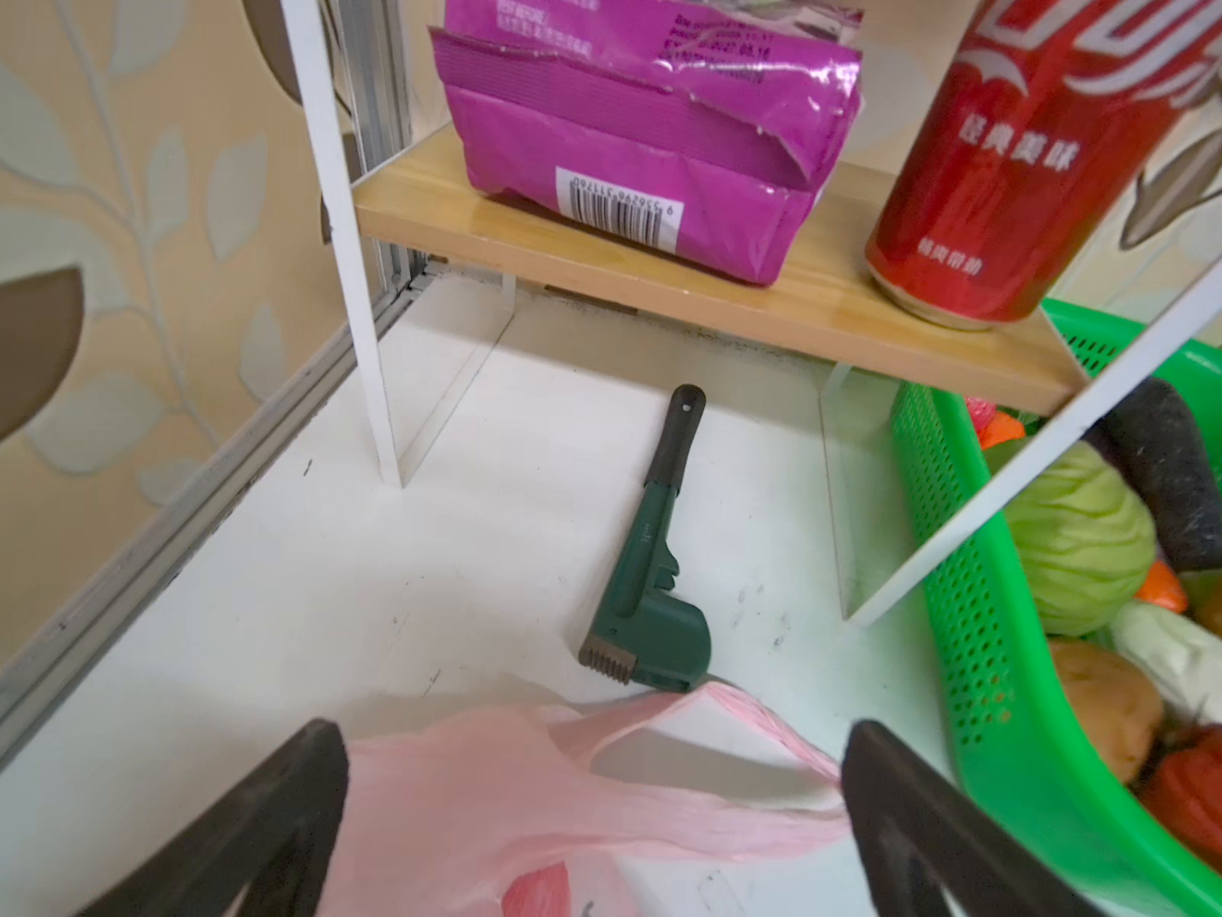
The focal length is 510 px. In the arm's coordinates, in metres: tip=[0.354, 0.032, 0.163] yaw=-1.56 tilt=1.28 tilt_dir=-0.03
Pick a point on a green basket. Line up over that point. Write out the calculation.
Green basket: at (1023, 717)
Spot straight below the gripper: (539, 886)
Offset right in the picture ≈ 0.163 m
Offset up in the picture ≈ 0.037 m
Picture right, in the arm's axes = (cos(yaw), sin(yaw)) = (cos(-1.56), sin(-1.56)) = (0.011, -1.000)
Picture up, in the arm's axes = (-sin(yaw), cos(yaw)) = (1.000, 0.011)
Move = offset right × picture right + offset up × picture up = 0.163 × (0.011, -1.000) + 0.037 × (1.000, 0.011) = (0.039, -0.163) m
Target = tip + move = (0.354, 0.032) + (0.039, -0.163) = (0.393, -0.131) m
Distance to move = √(0.039² + (-0.163)²) = 0.168 m
Lined up to begin with (within 0.02 m)? 0.168 ≥ 0.02, so no
